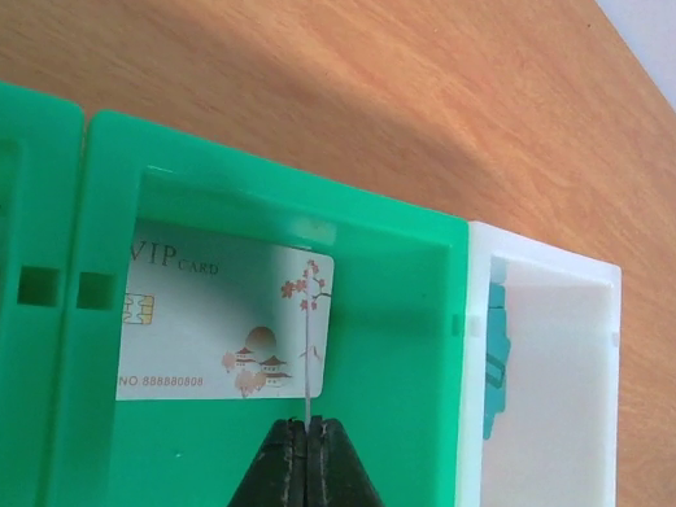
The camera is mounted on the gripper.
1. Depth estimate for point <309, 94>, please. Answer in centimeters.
23.1 centimeters
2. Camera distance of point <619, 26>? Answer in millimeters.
456 millimeters
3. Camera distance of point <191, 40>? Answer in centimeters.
19.4 centimeters
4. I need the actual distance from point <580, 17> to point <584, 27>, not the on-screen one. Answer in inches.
0.4 inches
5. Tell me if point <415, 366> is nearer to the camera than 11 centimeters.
No
